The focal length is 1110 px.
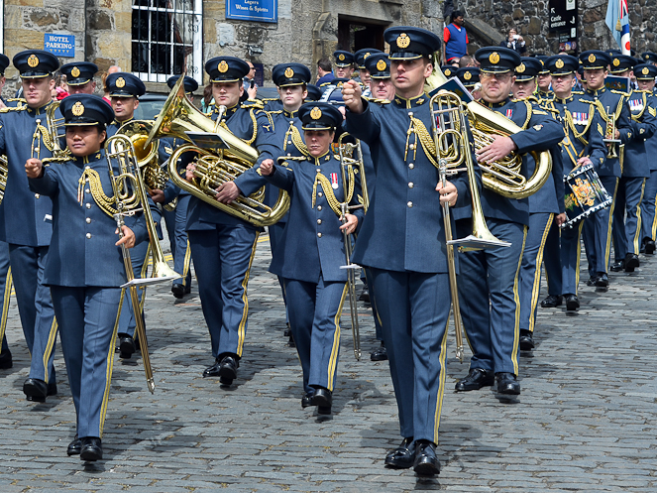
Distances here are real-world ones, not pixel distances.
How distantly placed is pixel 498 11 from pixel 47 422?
26.7 m

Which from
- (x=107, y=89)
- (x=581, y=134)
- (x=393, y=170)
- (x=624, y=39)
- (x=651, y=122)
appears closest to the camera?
(x=393, y=170)

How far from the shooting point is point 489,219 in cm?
760

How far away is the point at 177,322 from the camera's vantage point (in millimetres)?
10279

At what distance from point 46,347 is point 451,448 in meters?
2.83

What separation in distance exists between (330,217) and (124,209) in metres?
1.70

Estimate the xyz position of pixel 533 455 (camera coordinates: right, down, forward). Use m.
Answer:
(1.10, 1.12, 5.95)

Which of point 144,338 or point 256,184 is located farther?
point 256,184

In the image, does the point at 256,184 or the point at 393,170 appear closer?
the point at 393,170

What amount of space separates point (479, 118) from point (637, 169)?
20.2ft

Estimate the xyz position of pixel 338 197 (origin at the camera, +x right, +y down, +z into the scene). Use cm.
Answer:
(7, -32, 739)

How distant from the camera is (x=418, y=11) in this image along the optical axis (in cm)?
2408

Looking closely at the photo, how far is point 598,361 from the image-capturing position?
837 cm

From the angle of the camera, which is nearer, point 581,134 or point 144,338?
point 144,338

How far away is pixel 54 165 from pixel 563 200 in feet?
13.5

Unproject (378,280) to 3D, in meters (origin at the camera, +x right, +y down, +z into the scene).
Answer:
(0.26, 0.18, 5.84)

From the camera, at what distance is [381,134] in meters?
5.77

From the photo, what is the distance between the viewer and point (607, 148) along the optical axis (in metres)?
11.9

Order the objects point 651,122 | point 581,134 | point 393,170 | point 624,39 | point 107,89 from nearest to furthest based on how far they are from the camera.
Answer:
point 393,170, point 107,89, point 581,134, point 651,122, point 624,39

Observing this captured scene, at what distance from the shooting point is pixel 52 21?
18.4 metres

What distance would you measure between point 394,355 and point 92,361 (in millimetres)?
1650

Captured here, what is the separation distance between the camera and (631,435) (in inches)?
249

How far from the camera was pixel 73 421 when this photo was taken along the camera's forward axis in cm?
680
